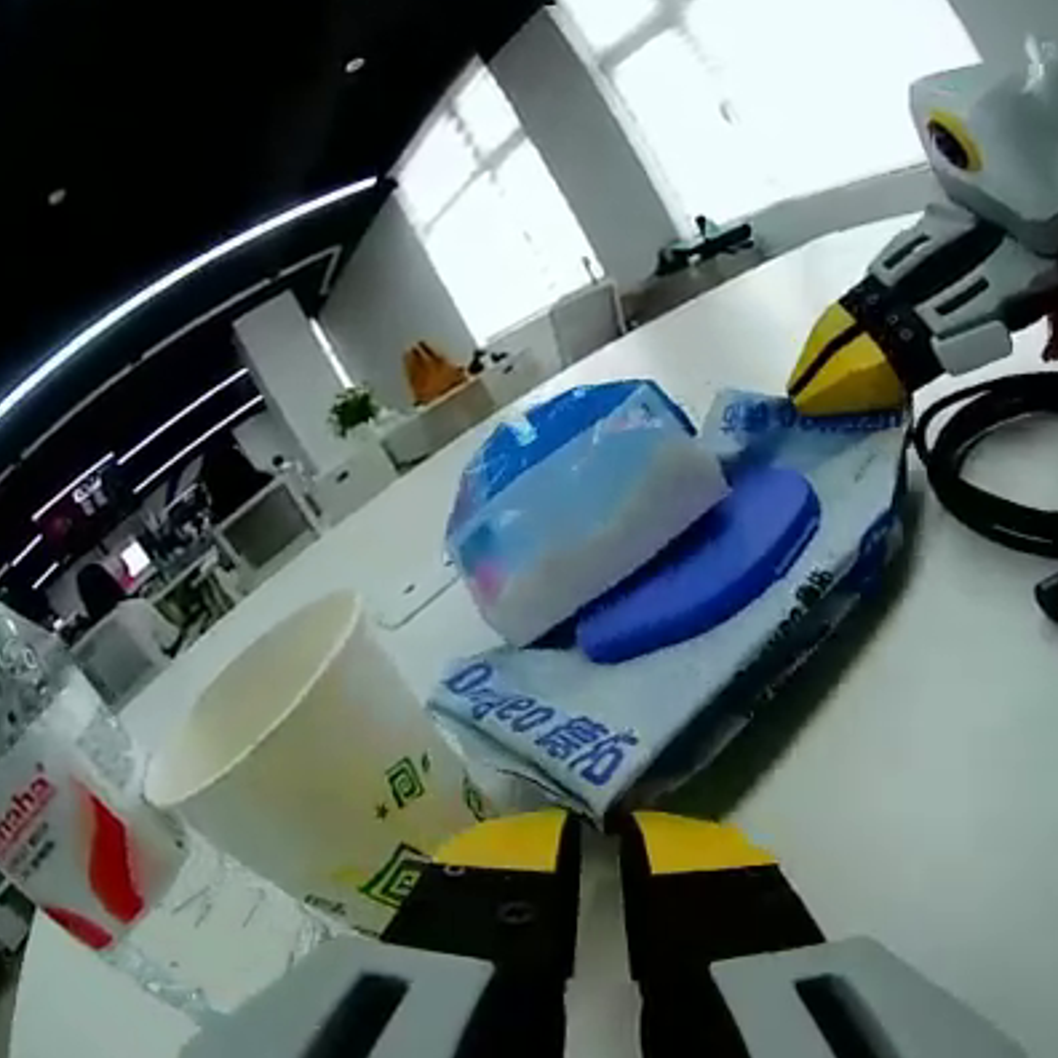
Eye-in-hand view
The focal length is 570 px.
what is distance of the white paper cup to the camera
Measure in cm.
8.9
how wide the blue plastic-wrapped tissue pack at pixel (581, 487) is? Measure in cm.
10.0
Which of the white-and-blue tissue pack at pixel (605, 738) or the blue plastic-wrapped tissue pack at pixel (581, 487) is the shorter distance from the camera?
white-and-blue tissue pack
